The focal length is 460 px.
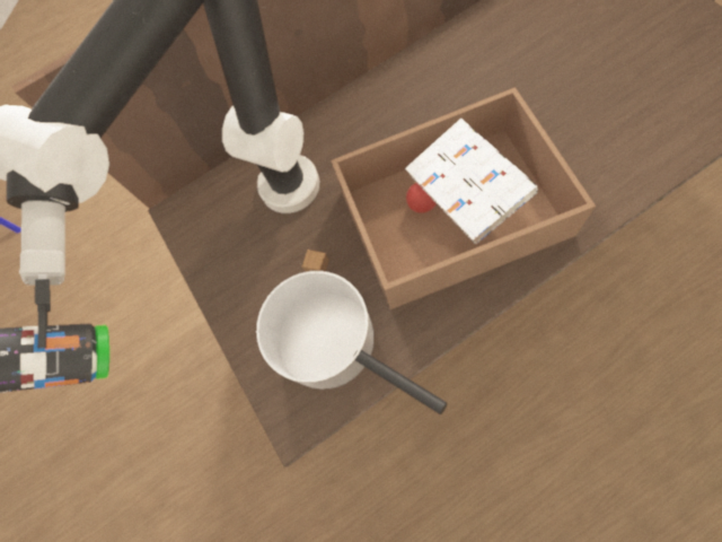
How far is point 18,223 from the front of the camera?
2.071m

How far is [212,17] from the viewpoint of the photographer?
0.672 metres

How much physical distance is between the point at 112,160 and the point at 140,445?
108.6 cm

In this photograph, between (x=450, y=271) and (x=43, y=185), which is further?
(x=450, y=271)

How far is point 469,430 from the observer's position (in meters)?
1.481

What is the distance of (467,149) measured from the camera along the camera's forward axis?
34.51 inches

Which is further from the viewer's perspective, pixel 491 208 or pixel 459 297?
pixel 459 297

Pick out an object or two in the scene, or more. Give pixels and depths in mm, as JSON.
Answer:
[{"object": "pot", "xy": [325, 335], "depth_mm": 908}, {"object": "block", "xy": [315, 261], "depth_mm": 932}, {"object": "jar", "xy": [53, 361], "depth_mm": 559}, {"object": "book", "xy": [472, 181], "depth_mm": 856}]

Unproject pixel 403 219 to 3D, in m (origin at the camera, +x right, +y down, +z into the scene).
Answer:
(0.091, -0.110, 0.979)

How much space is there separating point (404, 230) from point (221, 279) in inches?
16.13

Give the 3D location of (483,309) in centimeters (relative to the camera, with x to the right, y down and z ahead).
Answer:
(23.8, 7.6, 88.6)

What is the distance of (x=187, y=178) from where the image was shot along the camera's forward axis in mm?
1162

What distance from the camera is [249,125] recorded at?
0.820m

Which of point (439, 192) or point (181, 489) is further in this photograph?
point (181, 489)

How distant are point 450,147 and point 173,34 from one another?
51.6cm

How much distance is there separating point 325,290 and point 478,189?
0.357 meters

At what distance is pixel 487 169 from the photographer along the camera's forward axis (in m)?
0.849

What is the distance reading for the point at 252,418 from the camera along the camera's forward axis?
159.7cm
